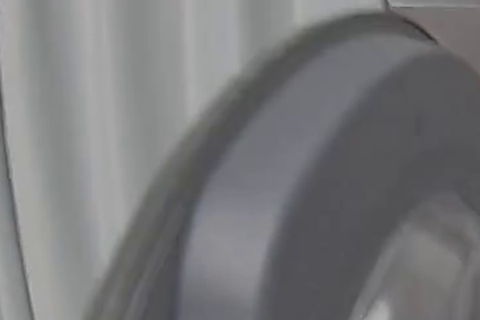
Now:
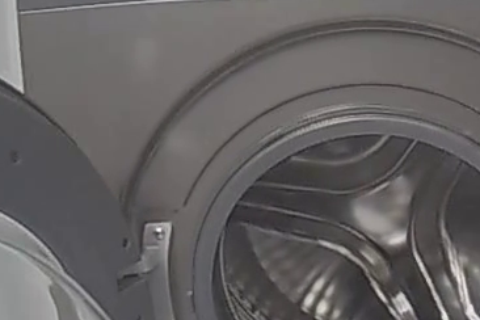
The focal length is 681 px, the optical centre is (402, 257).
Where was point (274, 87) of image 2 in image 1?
out of view
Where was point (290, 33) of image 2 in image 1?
out of view
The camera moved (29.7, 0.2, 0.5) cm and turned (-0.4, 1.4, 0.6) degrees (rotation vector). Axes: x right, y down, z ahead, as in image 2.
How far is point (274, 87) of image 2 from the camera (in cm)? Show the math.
In image 1: out of view, so can't triangulate
Depth by eye ≈ 53.8 cm
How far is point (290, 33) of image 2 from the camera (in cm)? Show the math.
In image 1: out of view, so can't triangulate
Depth by eye ≈ 52.0 cm
